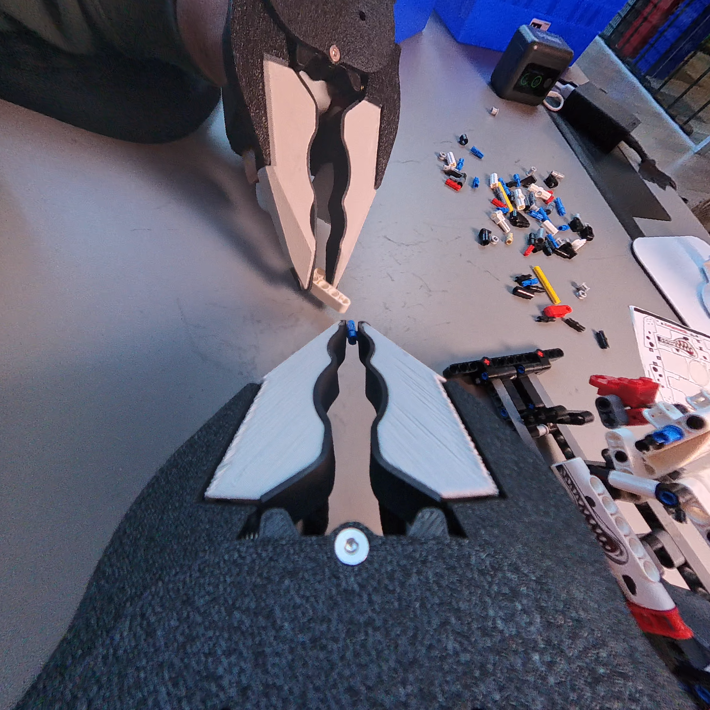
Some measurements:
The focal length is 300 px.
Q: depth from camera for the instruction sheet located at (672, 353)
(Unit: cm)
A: 27.3cm
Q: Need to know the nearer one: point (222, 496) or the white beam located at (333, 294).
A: point (222, 496)
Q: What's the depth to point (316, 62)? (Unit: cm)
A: 14.8cm
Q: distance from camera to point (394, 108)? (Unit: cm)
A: 17.1cm
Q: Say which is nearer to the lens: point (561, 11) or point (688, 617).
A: point (688, 617)
